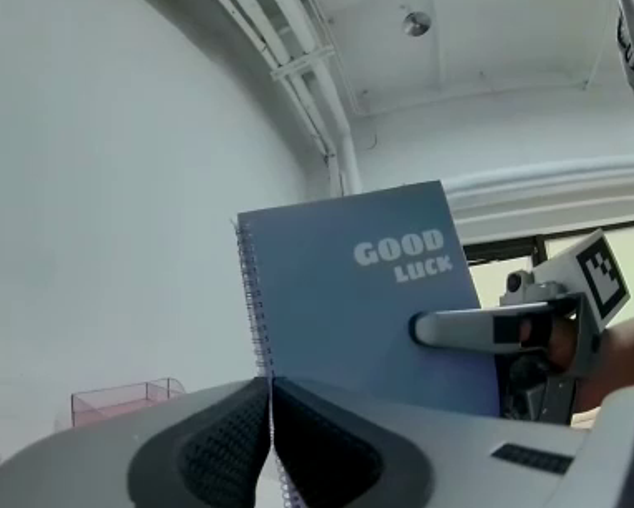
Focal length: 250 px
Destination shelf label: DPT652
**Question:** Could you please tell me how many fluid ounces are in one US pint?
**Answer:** 16 US fluid ounces

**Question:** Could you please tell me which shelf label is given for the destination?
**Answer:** DPT652

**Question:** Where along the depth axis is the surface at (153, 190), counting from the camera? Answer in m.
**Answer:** 0.706

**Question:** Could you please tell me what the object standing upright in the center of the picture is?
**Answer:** A blue spiral notebook

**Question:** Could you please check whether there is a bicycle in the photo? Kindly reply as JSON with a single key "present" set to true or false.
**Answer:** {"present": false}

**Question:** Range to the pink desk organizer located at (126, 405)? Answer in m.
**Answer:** 0.496

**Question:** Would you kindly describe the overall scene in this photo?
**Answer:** A blue spiral-bound notebook is held up in a white-walled room, seen from a low angle. A hand-operated gripper with a black-and-white marker is on the right, and another gripper's dark textured fingertips are in the foreground. White pipes run along the ceiling, and a pink wire basket sits at the lower left.

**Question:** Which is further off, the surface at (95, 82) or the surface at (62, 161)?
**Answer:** surface at (95, 82)

